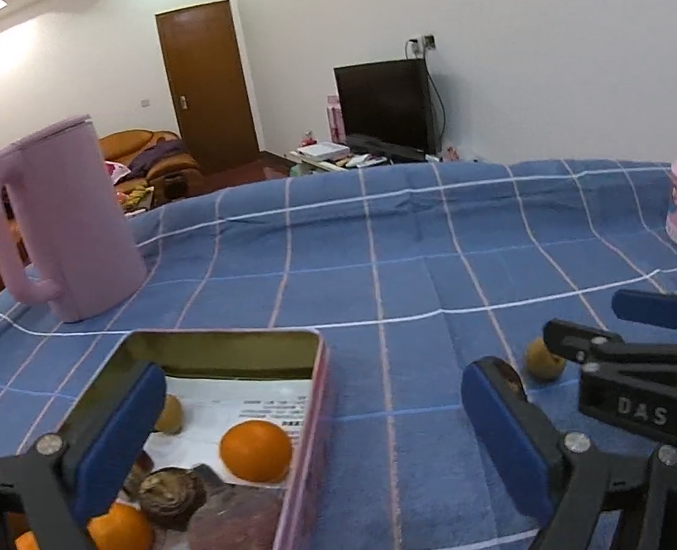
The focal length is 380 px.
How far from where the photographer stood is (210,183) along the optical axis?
3.791 meters

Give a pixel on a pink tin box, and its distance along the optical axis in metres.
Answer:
(304, 424), 0.163 metres

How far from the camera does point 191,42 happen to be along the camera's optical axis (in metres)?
3.414

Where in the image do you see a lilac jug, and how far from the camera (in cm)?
(62, 222), 31.0 cm

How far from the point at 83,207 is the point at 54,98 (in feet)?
13.690

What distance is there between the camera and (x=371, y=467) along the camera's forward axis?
7.31 inches

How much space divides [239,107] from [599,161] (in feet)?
14.152

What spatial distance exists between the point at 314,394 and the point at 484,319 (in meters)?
0.161

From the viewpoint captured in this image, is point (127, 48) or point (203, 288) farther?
point (127, 48)

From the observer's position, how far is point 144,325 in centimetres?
32.8

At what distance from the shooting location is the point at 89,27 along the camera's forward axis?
2.741 metres

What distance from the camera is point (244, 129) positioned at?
4.145 meters

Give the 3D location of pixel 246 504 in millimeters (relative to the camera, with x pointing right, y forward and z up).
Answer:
(-36, 129, -94)

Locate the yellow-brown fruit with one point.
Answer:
(543, 361)

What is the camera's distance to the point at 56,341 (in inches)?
12.37

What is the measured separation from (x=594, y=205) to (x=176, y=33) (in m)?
4.439

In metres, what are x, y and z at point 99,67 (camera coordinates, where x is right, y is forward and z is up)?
(-2.556, 2.999, 2.244)

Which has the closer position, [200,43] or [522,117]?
[522,117]

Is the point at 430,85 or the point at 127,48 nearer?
the point at 430,85

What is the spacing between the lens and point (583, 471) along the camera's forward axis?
58 mm
